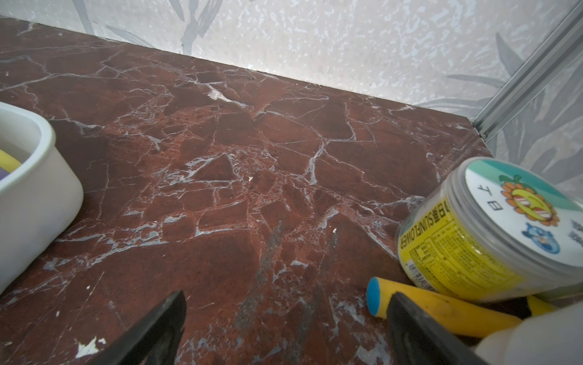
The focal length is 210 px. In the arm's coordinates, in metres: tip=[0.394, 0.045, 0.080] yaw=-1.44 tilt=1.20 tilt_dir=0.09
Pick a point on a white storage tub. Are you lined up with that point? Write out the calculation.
White storage tub: pixel (41, 190)
Where the gripper would land if lowered straight down: (273, 329)
Gap right in the image ≈ -0.166 m
Gap up in the image ≈ 0.062 m
Image right, in the arm's axes = (cos(yaw), sin(yaw)) = (cos(-1.44), sin(-1.44)) = (0.130, -0.991)
Image up, in the arm's axes = (-sin(yaw), cos(yaw)) = (0.991, 0.130)
Move = gap right × image right + gap up × image up = -0.166 × (0.130, -0.991) + 0.062 × (0.991, 0.130) = (0.040, 0.173) m
New position = tip + move = (0.394, 0.045) + (0.040, 0.173) = (0.434, 0.218) m
Distance to move = √(0.040² + 0.173²) = 0.178 m
Lined up (within 0.02 m)? 0.178 ≥ 0.02, so no
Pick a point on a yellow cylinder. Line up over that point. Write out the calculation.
Yellow cylinder: pixel (464, 318)
Where the gripper would land if lowered straight down: (273, 329)
Gap right in the image ≈ 0.132 m
Gap up in the image ≈ 0.006 m
Image right, in the arm's axes = (cos(yaw), sin(yaw)) = (cos(-1.44), sin(-1.44)) = (0.130, -0.991)
Image up, in the arm's axes = (-sin(yaw), cos(yaw)) = (0.991, 0.130)
Move = gap right × image right + gap up × image up = 0.132 × (0.130, -0.991) + 0.006 × (0.991, 0.130) = (0.023, -0.130) m
New position = tip + move = (0.394, 0.045) + (0.023, -0.130) = (0.417, -0.085) m
Distance to move = √(0.023² + (-0.130)²) = 0.132 m
Lined up before moving (within 0.02 m)? 0.132 ≥ 0.02, so no
